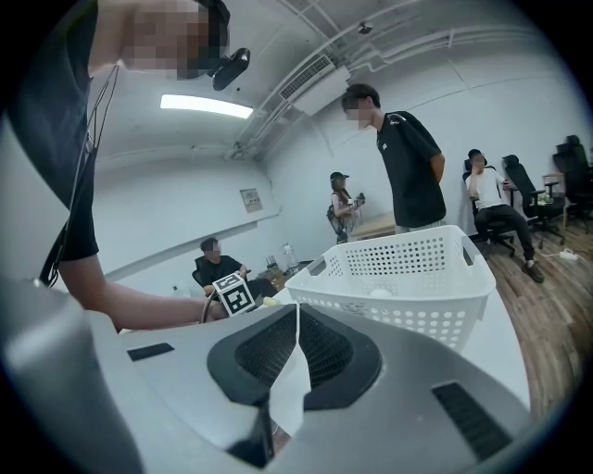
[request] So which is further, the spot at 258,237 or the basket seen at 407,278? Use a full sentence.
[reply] Depth comparison of the spot at 258,237 and the basket seen at 407,278: the farther is the spot at 258,237.
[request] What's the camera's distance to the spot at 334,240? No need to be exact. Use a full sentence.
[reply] In camera coordinates, the spot at 334,240 has a depth of 2.9 meters.
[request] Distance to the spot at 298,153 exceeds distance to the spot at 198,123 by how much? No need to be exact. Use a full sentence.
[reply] The distance from the camera to the spot at 298,153 exceeds that to the spot at 198,123 by 1.0 meters.
